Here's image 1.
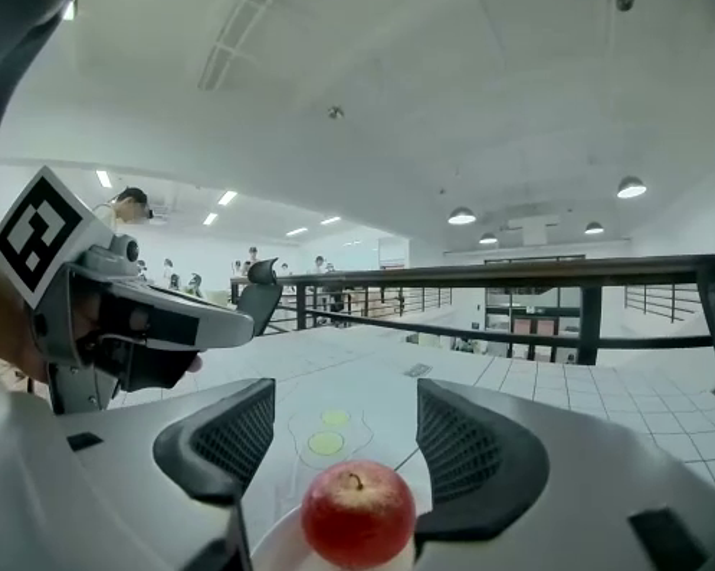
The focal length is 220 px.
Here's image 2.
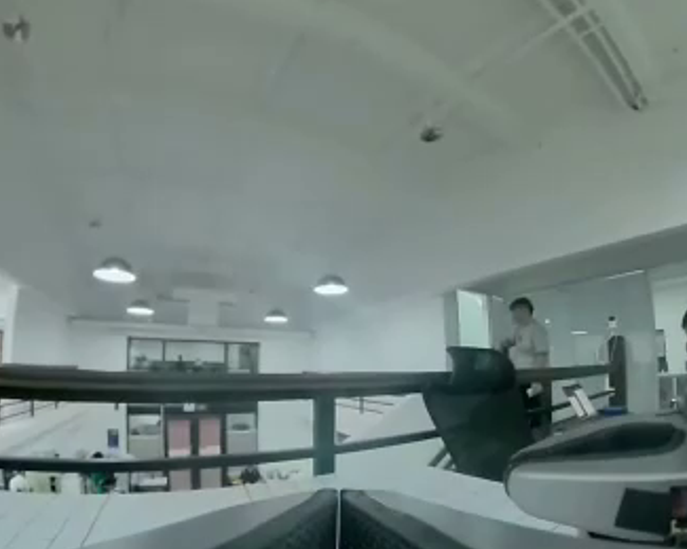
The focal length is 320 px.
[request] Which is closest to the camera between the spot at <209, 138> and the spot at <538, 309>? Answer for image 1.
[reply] The spot at <209, 138>.
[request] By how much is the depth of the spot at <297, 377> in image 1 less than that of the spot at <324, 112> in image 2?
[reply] 2.60 meters.
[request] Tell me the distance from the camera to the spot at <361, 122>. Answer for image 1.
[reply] 2.75 meters.
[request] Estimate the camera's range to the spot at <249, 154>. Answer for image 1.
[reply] 2.23 meters.
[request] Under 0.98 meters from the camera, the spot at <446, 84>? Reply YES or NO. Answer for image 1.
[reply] NO.
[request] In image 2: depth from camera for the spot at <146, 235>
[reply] 4.62 meters.
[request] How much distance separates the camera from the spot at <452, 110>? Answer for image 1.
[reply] 2.39 meters.
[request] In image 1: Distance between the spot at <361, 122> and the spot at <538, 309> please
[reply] 7.09 meters.
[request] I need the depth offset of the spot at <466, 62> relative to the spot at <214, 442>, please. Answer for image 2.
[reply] -4.09 meters.
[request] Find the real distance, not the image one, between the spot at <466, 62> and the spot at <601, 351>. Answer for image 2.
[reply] 3.91 meters.
